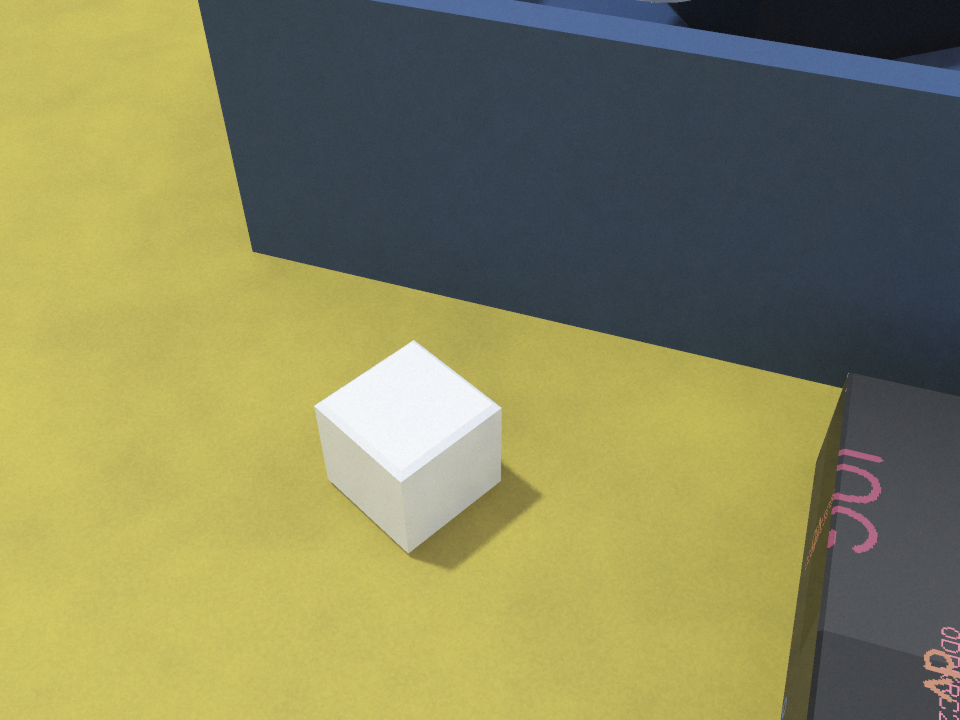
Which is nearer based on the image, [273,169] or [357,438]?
[357,438]

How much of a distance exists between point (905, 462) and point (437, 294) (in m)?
0.12

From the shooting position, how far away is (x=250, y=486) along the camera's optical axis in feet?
0.71

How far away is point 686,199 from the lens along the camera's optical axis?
21.2 centimetres

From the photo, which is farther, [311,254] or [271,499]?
[311,254]

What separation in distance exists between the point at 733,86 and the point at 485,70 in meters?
0.05

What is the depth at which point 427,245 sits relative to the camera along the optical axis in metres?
0.24

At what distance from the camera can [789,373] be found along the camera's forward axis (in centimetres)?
23.6

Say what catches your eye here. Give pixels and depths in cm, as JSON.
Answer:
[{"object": "cube", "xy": [411, 443], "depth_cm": 19.1}]

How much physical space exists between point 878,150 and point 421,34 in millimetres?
89

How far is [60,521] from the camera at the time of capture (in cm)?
21.0

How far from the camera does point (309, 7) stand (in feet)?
0.69

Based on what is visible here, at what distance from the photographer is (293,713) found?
0.598 ft

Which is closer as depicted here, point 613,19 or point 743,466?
point 613,19

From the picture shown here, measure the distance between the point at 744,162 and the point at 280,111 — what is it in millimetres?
101

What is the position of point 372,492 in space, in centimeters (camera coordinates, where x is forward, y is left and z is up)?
(20.0, 2.1, -2.5)

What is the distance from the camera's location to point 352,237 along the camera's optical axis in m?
0.25

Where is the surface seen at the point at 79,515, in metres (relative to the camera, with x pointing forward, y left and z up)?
(0.211, 0.081, -0.031)
